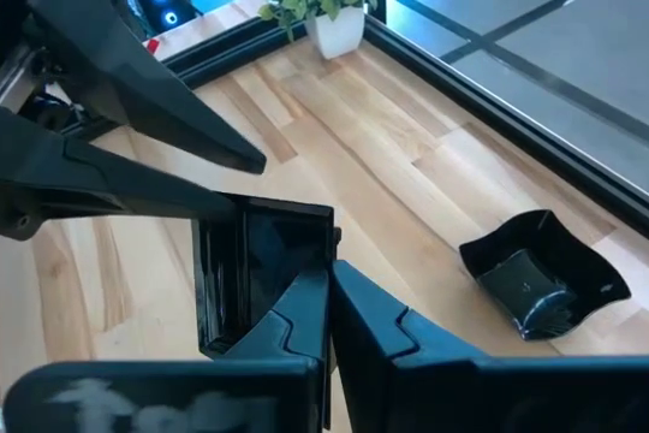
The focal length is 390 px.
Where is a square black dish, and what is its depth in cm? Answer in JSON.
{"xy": [545, 276], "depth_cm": 31.5}
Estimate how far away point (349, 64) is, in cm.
52.2
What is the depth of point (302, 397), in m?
0.034
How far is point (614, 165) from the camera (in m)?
1.355
